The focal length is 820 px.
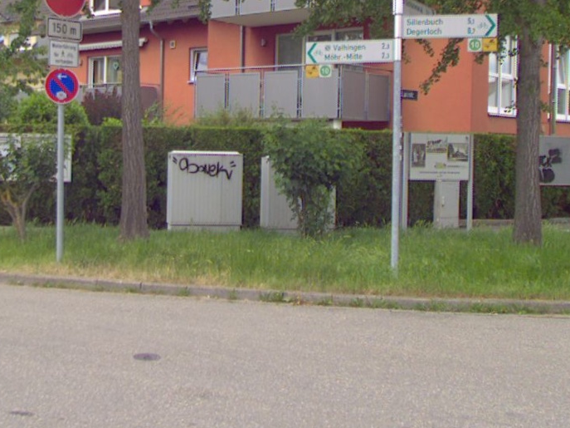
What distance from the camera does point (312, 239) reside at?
10.1 m

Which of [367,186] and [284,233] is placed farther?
[367,186]

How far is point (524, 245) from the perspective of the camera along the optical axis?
10676mm

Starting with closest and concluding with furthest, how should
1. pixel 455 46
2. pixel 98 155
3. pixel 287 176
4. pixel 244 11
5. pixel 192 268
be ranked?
pixel 192 268
pixel 287 176
pixel 455 46
pixel 98 155
pixel 244 11

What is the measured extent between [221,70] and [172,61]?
18.3ft

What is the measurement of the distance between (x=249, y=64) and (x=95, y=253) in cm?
1237

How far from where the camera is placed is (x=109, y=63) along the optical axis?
30.8 m

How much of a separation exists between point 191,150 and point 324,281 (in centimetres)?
430

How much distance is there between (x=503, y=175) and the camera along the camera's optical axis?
60.2 ft

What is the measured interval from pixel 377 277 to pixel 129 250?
2970 millimetres

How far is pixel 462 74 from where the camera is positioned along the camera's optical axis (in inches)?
814

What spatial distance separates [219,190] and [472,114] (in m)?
9.77

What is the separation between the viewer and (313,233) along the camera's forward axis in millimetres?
11648

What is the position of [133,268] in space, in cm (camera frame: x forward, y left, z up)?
(922, 171, -60)

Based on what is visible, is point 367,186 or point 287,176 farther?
point 367,186

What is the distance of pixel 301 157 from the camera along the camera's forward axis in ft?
36.8

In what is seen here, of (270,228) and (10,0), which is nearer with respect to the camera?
(10,0)

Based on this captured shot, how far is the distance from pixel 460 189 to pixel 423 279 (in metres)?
8.74

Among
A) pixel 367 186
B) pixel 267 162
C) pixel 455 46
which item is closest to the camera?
pixel 455 46

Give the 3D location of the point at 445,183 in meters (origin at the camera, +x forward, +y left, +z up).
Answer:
(17.25, -3.16, 0.61)

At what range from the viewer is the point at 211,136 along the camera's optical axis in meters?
15.4

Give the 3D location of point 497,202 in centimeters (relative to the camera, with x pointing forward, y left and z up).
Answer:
(1849, -447, 27)

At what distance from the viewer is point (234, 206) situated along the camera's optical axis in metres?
12.9
